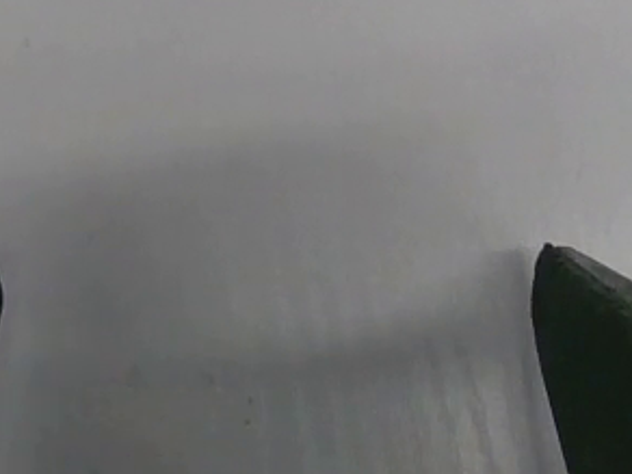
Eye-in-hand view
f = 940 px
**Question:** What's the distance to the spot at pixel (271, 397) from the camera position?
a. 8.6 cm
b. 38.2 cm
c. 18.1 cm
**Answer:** c

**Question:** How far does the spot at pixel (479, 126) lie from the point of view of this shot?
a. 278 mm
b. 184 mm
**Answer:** b

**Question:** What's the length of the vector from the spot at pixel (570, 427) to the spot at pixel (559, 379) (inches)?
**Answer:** 0.3 in

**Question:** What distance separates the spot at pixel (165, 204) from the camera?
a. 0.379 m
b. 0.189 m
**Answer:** b

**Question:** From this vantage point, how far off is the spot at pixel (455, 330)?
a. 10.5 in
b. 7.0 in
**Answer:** b

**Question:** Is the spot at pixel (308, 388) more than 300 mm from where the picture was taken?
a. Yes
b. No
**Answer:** b

